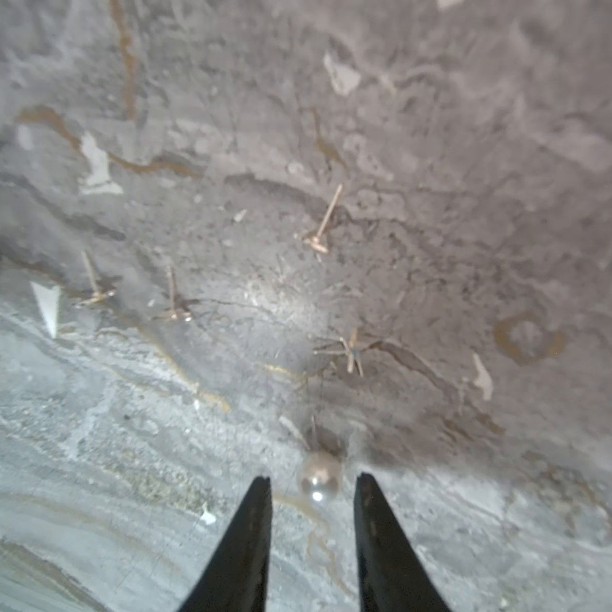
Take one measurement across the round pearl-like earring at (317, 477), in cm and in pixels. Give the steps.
Physical span ≈ 1.3 cm
Endpoints: (299, 477), (340, 477)
Span in the image = 340 - 299 = 41 px
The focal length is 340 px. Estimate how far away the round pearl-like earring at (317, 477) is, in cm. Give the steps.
Distance from the camera = focal length · physical span / span in the image = 340 · 1.3 / 41 = 10.8 cm
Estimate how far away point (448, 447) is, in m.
0.095
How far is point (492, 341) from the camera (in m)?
0.079
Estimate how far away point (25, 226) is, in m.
0.095
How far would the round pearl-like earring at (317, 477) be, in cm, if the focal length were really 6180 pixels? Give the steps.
Distance from the camera = focal length · physical span / span in the image = 6180 · 1.3 / 41 = 196.0 cm
